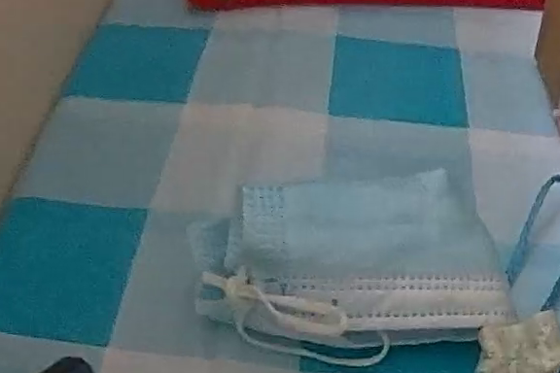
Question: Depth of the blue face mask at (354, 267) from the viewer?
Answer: Approximately 0.190 meters

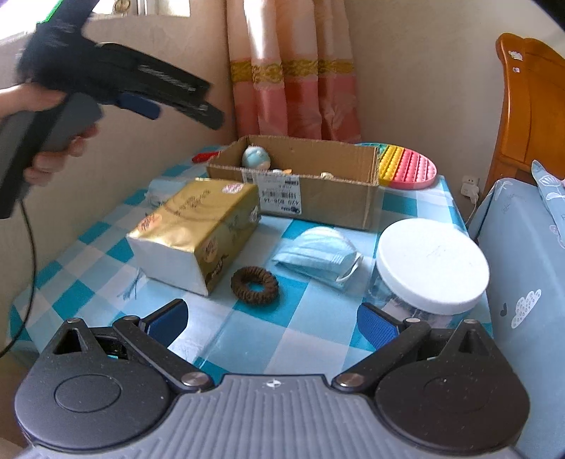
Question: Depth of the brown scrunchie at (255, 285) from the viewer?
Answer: Approximately 0.262 meters

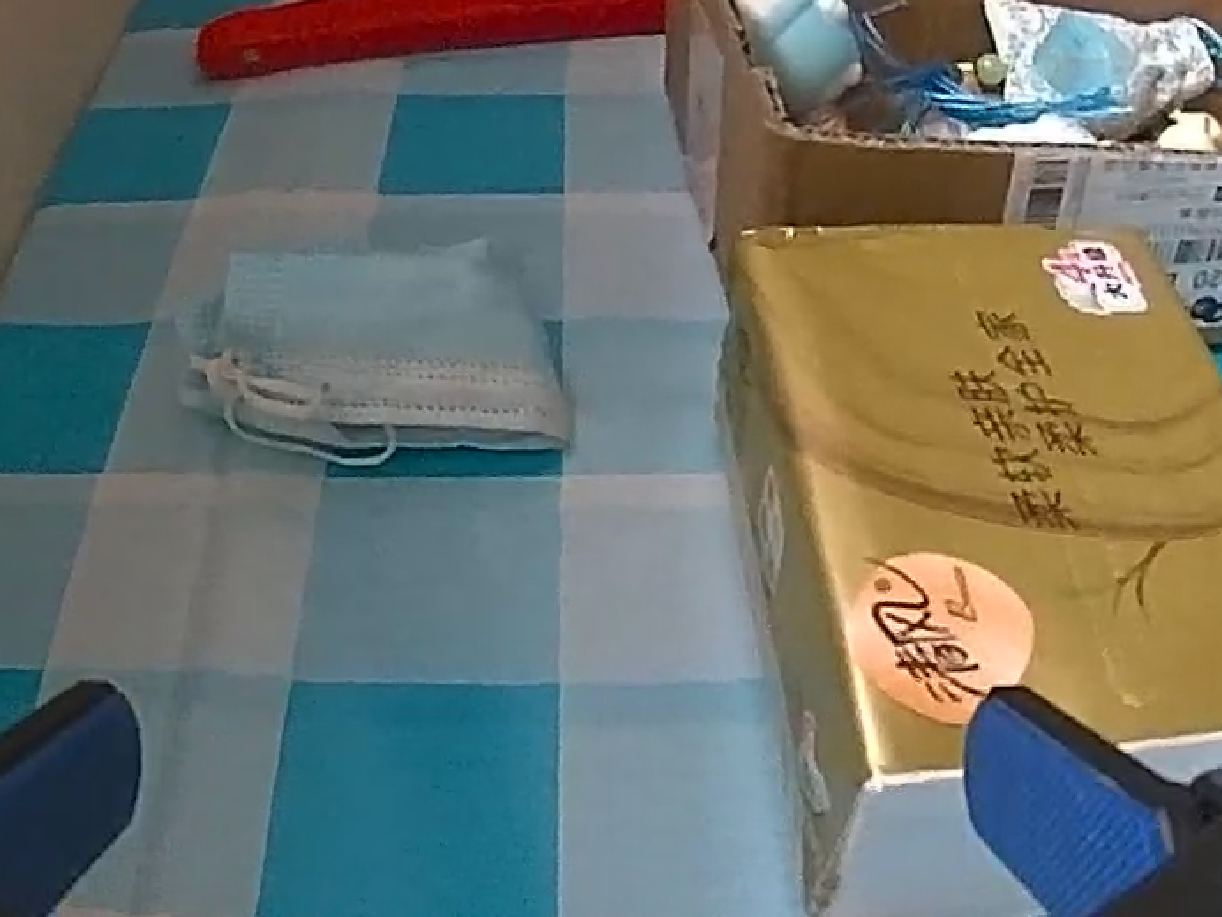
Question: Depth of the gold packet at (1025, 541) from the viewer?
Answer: Approximately 0.208 meters

